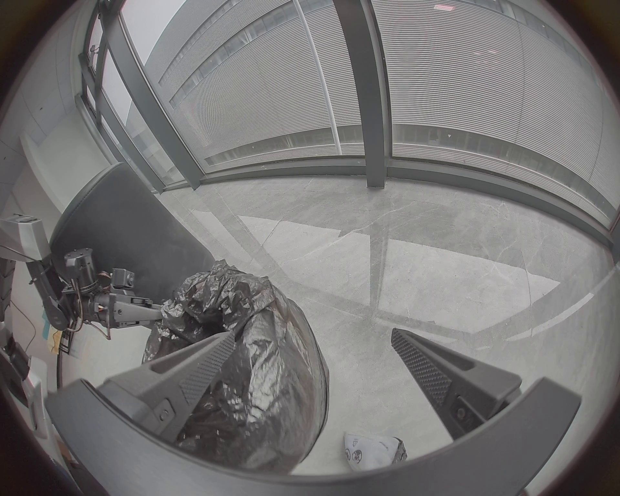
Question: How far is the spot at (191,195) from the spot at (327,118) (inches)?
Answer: 51.1 inches

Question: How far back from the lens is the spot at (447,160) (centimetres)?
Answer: 46.2 centimetres

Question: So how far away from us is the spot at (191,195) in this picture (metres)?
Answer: 1.231 metres

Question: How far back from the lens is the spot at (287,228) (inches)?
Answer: 22.1 inches

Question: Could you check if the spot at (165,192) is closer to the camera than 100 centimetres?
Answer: no

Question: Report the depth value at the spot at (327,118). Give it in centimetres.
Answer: 56.3 centimetres

